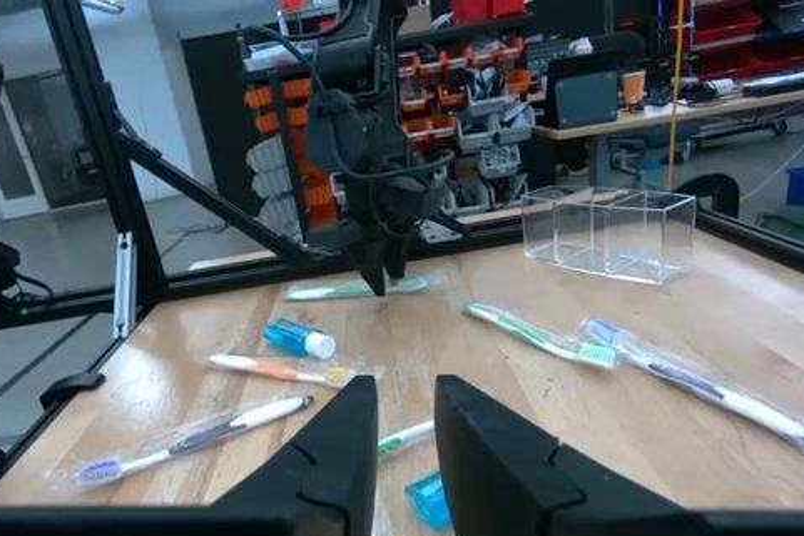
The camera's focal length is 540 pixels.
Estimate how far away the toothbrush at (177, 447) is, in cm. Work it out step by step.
True size ≈ 18.3 cm
Endpoints: (77, 481), (311, 402)
Size in the image = √((311 - 77)² + (481 - 402)²) = 247 px
Depth = focal length · true size / size in the image = 540 · 18.3 / 247 = 40.0 cm
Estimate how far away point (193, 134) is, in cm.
482.5
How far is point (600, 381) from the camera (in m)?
0.405
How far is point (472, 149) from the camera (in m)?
2.237
